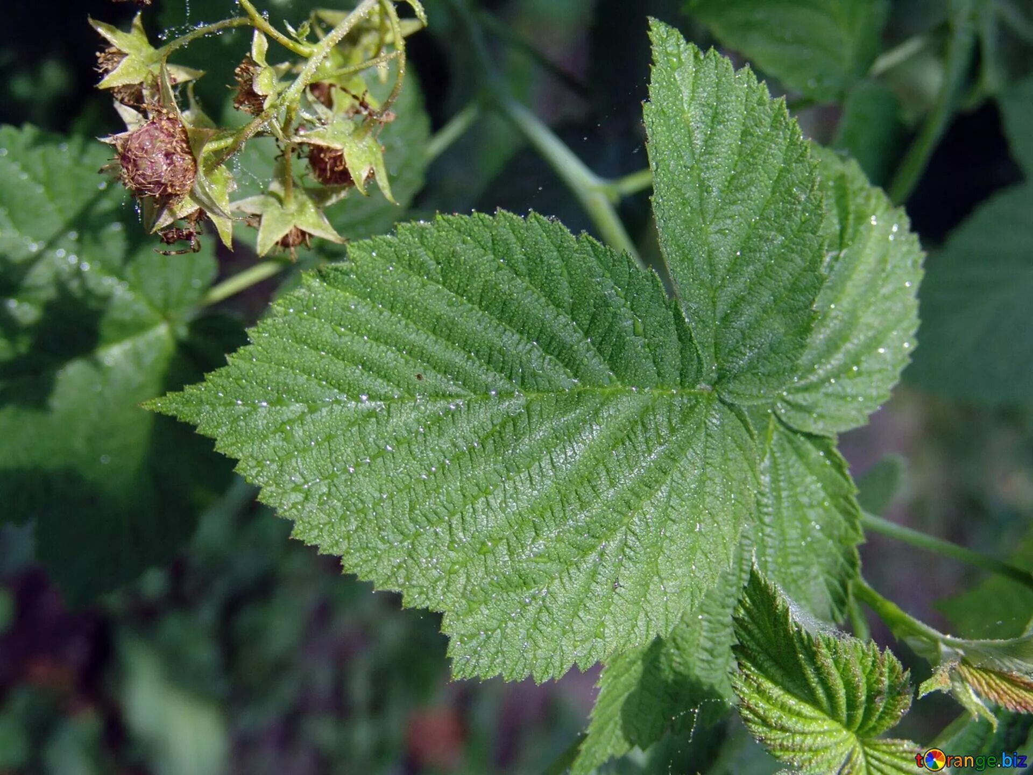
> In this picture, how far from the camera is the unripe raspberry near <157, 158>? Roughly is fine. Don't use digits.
One hundred seventy-one millimetres.
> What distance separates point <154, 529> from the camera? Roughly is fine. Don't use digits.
Two hundred twenty-nine millimetres.
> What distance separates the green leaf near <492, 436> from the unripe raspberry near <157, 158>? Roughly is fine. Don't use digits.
Sixty-one millimetres.
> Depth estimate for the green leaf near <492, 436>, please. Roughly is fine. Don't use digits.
One hundred eighty-two millimetres.
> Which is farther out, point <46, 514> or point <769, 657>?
Point <46, 514>.
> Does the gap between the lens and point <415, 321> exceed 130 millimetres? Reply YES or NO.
YES.
